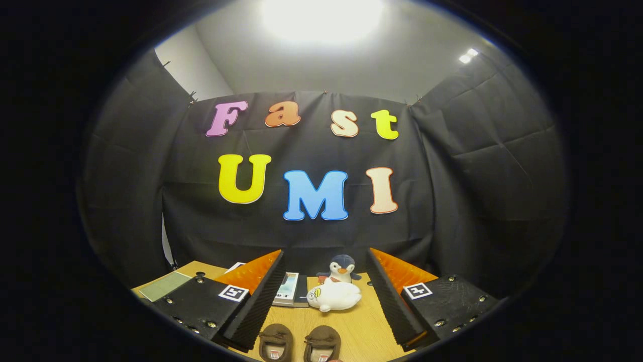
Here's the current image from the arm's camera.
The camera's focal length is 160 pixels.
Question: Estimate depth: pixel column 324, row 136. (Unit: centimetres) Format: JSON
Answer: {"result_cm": 94.2}

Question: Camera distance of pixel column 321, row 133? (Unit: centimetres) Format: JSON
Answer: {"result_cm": 94.3}

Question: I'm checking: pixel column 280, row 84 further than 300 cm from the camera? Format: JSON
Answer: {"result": false}

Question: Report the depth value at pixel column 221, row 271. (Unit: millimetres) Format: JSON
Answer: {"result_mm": 656}

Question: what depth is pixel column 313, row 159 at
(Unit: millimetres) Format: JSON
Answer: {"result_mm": 913}

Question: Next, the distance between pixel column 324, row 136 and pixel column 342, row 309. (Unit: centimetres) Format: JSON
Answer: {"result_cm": 98.0}

